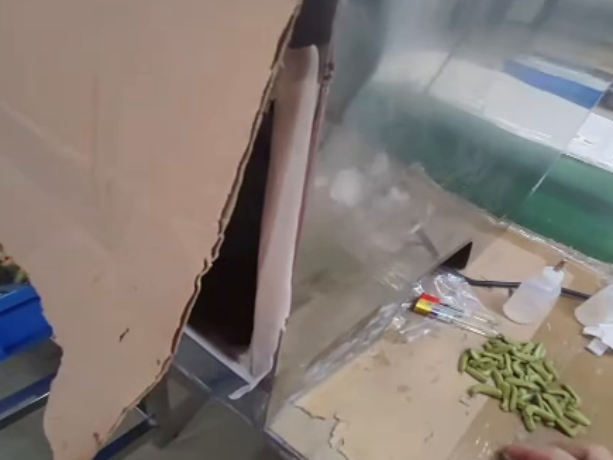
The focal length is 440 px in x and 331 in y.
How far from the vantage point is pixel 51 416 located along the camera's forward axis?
0.885 meters

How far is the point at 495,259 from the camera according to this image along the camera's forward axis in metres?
0.499

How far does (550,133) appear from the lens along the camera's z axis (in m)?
0.888

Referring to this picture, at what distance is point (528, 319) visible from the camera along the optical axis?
0.418 metres

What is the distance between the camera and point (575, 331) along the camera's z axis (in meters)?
0.421

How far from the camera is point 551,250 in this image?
52.2 cm

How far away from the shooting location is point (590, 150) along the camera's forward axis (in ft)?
2.769

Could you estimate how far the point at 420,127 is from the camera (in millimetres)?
540
